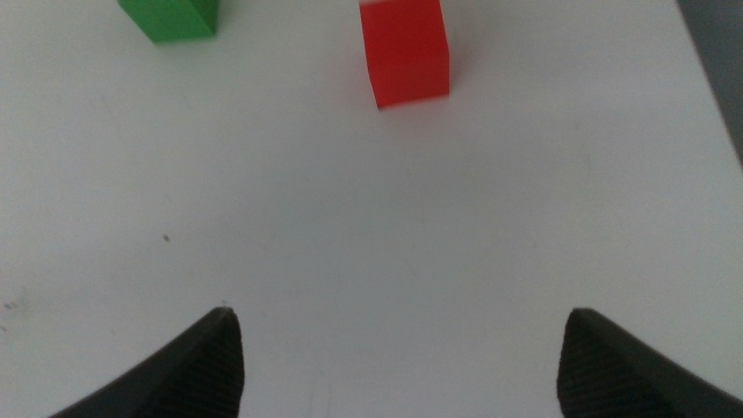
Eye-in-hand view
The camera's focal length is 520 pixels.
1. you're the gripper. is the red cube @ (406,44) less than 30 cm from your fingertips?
yep
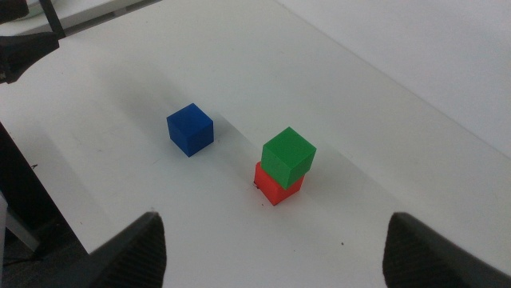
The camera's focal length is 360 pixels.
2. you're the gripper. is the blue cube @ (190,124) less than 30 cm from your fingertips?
nope
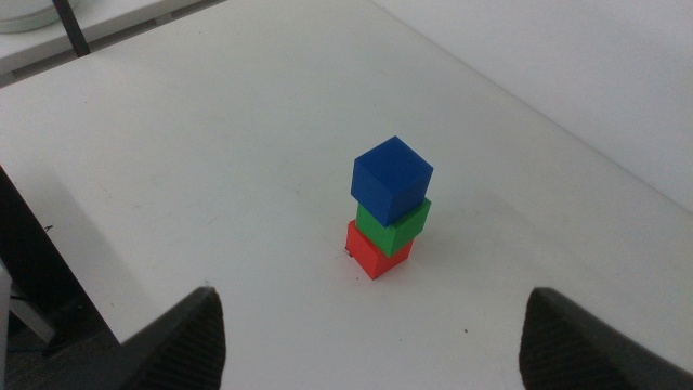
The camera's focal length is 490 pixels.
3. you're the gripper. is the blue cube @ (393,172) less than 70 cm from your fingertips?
yep
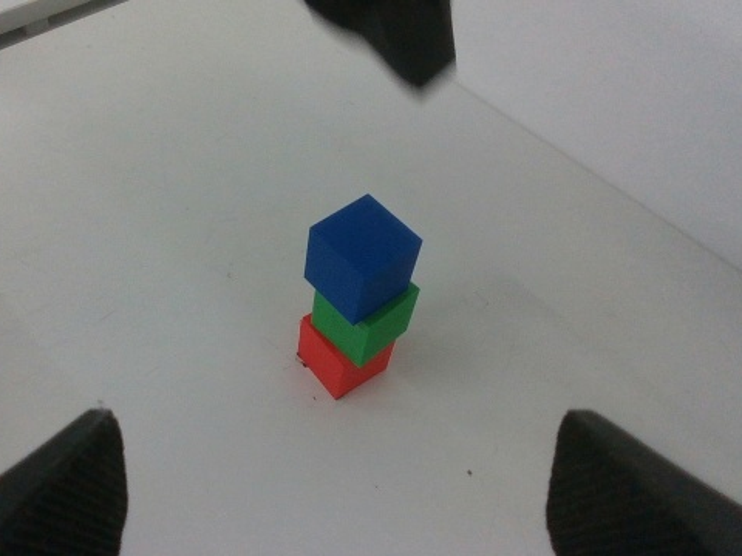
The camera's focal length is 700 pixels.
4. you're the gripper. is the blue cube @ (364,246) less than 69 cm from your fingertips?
yep
